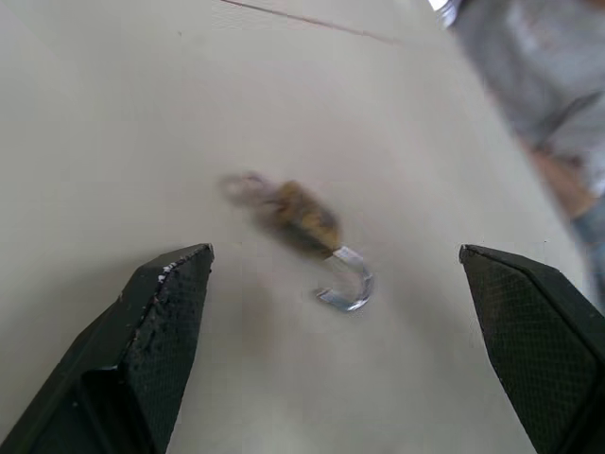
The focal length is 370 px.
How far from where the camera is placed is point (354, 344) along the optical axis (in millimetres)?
125

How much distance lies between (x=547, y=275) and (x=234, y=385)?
0.073 meters

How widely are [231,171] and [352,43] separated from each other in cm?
16.9

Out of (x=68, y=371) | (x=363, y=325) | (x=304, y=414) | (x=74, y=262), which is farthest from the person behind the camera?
(x=363, y=325)

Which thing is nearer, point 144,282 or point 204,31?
point 144,282

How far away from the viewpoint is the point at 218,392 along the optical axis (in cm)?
8.7

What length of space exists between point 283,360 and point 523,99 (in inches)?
39.87

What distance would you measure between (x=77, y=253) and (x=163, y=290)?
26 millimetres

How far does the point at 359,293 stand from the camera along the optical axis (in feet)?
0.446

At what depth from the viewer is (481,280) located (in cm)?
9.0

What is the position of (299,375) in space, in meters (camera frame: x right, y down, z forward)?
(-0.001, 0.042, 0.106)

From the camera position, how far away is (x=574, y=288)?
2.75 inches

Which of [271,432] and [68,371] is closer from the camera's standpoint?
[68,371]

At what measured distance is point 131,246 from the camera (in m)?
0.088

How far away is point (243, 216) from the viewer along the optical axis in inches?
4.62

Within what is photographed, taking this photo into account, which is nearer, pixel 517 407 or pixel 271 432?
pixel 517 407

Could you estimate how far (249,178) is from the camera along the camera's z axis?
0.125m

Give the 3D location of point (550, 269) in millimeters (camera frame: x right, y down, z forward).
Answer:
(50, 8, 75)

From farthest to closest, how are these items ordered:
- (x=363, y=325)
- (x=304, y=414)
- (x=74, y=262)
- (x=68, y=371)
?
(x=363, y=325) → (x=304, y=414) → (x=74, y=262) → (x=68, y=371)

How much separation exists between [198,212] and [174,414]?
0.055 meters

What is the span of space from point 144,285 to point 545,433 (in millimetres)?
76

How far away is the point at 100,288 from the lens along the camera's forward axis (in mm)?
79

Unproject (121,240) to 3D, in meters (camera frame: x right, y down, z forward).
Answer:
(-0.043, 0.003, 0.088)
